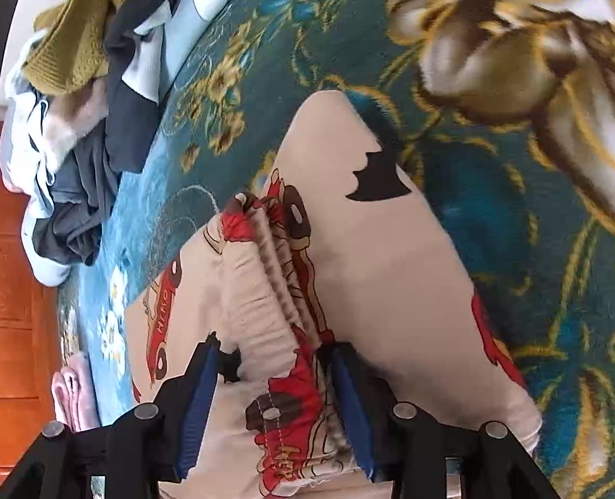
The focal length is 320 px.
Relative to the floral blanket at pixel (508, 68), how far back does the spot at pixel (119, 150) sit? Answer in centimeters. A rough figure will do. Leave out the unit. 24
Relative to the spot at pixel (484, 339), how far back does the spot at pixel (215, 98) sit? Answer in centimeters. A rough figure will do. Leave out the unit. 15
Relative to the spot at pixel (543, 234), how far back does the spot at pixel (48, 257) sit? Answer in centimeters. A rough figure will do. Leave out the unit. 32
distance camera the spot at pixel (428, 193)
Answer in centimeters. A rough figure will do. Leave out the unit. 11
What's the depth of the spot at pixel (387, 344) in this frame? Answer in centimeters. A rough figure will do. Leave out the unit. 9
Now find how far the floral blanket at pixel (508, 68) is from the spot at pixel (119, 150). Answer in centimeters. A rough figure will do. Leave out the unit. 39
